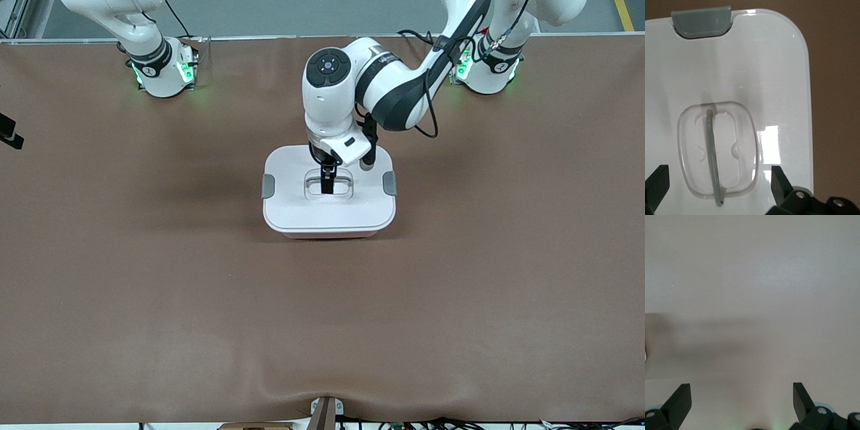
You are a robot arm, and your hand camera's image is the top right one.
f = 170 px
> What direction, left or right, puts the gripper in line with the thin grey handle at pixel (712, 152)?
That's left.
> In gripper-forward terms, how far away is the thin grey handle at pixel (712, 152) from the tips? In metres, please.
Around 0.06 metres forward.
